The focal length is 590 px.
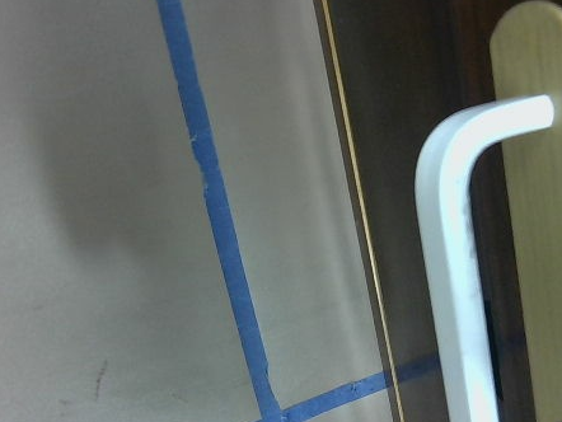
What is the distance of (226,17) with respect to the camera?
0.879 ft

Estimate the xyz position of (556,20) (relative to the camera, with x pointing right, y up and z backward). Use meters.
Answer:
(0.059, 0.041, -0.125)

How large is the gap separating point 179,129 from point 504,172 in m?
0.158

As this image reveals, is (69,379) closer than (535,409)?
No

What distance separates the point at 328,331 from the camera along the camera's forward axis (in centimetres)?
29.8

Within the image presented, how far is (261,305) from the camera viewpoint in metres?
0.287

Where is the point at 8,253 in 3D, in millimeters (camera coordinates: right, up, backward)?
(-114, -18, -256)

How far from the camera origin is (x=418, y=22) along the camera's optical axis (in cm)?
19.0

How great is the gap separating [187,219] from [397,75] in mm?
116

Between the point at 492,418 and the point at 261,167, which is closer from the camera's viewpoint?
the point at 492,418

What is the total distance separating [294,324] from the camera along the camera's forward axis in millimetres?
293

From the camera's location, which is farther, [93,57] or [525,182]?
[93,57]

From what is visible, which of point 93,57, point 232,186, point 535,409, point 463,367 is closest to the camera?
point 463,367

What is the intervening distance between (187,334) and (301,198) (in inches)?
3.31

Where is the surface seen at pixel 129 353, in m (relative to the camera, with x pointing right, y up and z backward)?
(-0.069, -0.065, -0.273)

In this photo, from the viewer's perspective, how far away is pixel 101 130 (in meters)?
0.260

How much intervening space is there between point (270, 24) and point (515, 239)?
165mm

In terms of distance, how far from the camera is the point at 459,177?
0.128 meters

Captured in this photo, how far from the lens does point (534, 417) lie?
16.7 centimetres

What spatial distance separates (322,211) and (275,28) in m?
0.088

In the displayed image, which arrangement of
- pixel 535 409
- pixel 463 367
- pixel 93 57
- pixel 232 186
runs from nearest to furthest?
pixel 463 367 < pixel 535 409 < pixel 93 57 < pixel 232 186

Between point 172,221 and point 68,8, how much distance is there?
0.098 m

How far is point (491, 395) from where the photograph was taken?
0.137 m
